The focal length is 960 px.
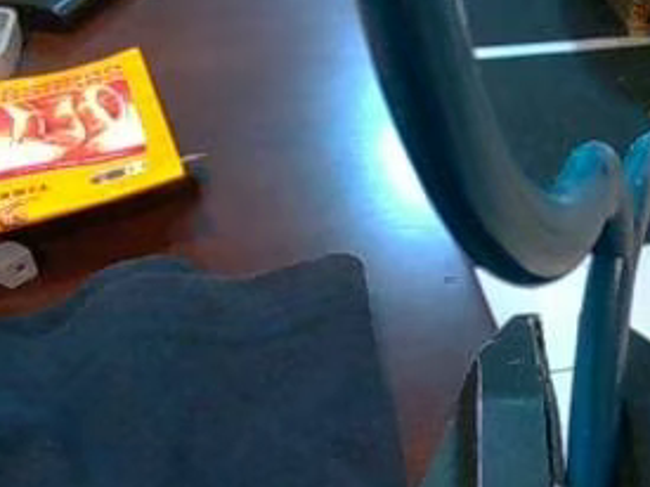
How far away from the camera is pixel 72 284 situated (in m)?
0.339

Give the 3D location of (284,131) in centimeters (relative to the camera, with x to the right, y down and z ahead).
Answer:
(-1.5, -4.8, 40.1)

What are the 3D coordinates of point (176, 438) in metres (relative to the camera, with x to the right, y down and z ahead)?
(-0.038, 0.051, 0.262)

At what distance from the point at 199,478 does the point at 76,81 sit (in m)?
0.240

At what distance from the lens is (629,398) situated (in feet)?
0.263

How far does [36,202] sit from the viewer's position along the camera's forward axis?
0.347 m

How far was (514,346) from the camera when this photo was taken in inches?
3.43

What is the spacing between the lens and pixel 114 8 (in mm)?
508

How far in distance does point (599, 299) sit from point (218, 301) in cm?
22.9

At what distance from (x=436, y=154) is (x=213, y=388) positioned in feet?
0.735

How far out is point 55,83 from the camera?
43.8cm

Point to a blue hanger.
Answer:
[410,20]

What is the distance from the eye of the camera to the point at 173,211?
14.33 inches

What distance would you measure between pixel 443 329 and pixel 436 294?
18 millimetres

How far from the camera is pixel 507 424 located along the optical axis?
3.10 inches
